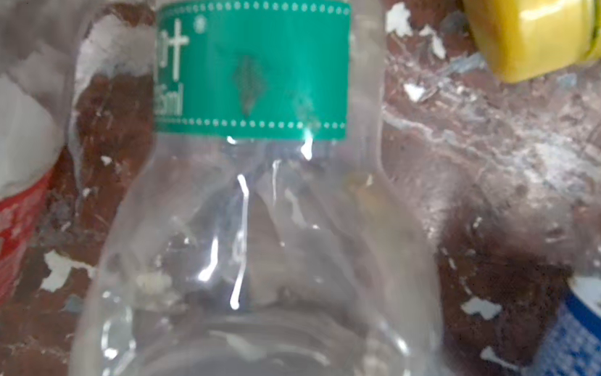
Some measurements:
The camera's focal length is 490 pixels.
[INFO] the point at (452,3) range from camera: 107 mm
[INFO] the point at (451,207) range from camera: 117 mm
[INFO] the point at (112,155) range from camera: 113 mm
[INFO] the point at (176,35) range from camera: 70 mm
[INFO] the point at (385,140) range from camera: 113 mm
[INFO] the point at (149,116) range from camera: 111 mm
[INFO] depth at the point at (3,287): 94 mm
